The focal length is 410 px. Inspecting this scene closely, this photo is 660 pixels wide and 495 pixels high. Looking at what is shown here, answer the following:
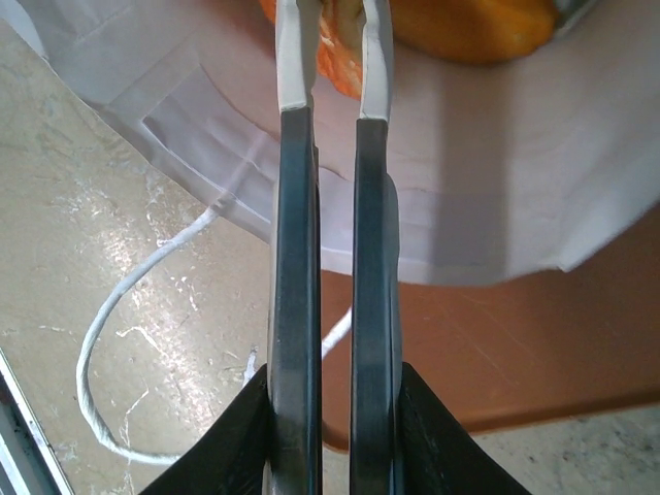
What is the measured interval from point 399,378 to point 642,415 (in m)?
0.325

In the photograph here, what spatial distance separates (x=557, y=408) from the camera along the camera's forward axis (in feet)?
0.948

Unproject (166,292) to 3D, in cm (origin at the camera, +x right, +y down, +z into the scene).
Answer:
(-11.7, 3.4, 28.8)

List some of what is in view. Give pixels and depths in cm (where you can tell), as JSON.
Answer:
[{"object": "larger orange roll", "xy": [474, 23]}, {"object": "tray", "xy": [495, 351], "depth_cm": 28.8}, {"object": "beige tabletop", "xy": [83, 206], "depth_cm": 28.6}, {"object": "bag", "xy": [464, 186]}, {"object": "loose cord handle", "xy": [107, 309]}]

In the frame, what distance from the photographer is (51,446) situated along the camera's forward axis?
0.288 m

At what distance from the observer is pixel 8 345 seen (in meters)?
0.286

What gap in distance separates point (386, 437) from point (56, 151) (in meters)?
0.318

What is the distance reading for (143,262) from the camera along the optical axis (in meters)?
0.287

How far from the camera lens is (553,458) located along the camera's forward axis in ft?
0.963

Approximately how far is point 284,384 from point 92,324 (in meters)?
0.272

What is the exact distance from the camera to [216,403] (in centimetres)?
28.9

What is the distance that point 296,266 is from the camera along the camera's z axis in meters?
0.078

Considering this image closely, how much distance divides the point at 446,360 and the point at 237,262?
16.4 cm

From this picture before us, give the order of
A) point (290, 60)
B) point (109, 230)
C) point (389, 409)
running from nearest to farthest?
point (389, 409) < point (290, 60) < point (109, 230)

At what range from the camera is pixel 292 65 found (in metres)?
0.094

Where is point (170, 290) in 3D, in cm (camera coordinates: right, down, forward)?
(-11.4, 3.2, 28.8)

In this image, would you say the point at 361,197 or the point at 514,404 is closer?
the point at 361,197

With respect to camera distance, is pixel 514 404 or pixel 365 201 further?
pixel 514 404
